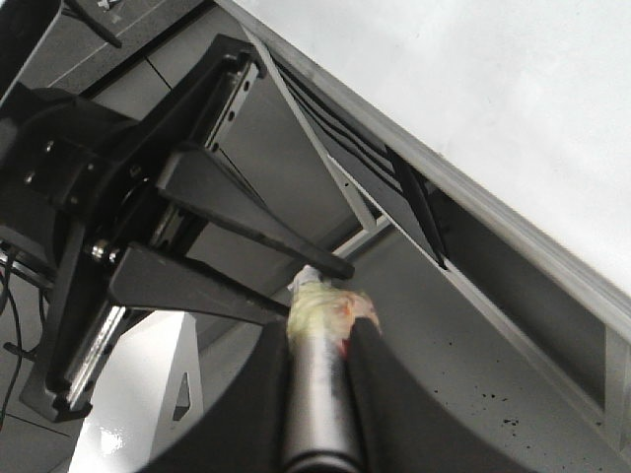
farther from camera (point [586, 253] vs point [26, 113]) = point [586, 253]
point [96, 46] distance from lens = 0.861 metres
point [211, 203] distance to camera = 0.173 metres
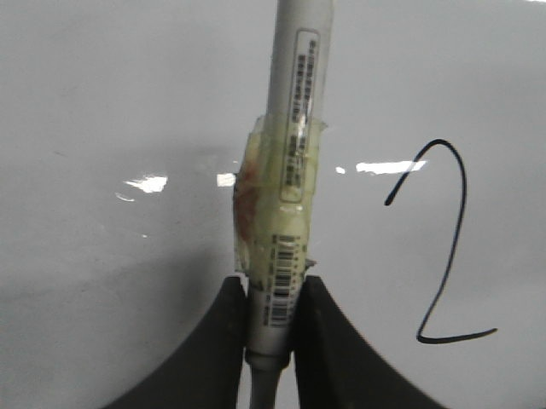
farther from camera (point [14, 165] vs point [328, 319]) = point [14, 165]
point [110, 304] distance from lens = 0.147 metres
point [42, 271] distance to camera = 0.139 metres
